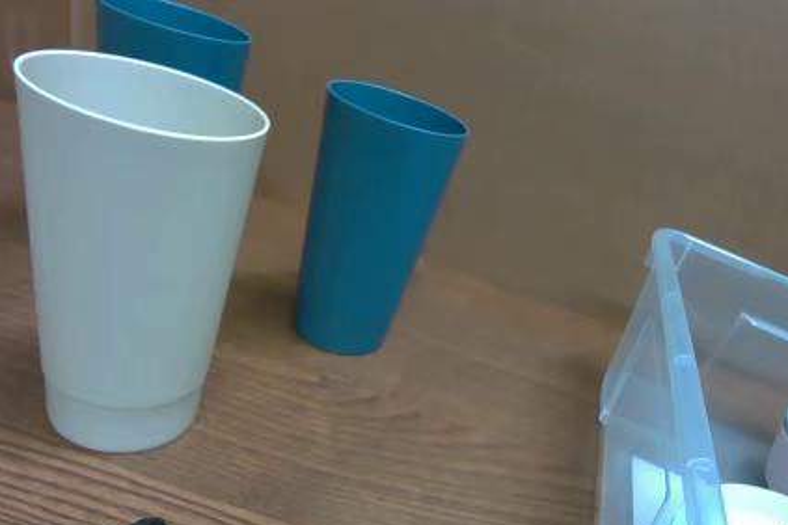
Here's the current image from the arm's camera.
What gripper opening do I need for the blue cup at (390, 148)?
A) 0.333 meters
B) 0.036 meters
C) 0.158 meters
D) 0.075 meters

D) 0.075 meters

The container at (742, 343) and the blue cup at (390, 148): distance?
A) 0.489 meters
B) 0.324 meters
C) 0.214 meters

B) 0.324 meters

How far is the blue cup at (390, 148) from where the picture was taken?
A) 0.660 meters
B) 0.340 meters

B) 0.340 meters

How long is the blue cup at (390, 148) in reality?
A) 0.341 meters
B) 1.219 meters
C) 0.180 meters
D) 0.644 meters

C) 0.180 meters

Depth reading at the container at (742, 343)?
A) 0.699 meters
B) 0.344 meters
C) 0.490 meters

C) 0.490 meters

